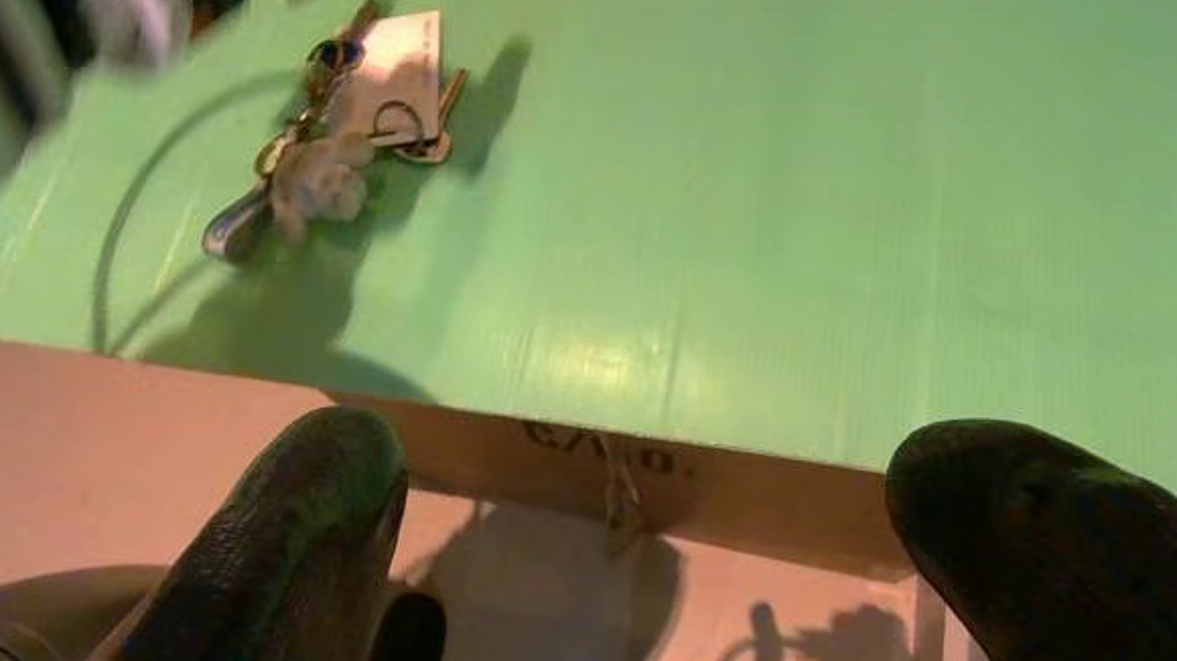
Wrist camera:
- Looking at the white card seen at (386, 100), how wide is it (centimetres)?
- About 4.3 cm.
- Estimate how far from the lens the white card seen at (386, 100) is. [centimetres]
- 36.1 cm.
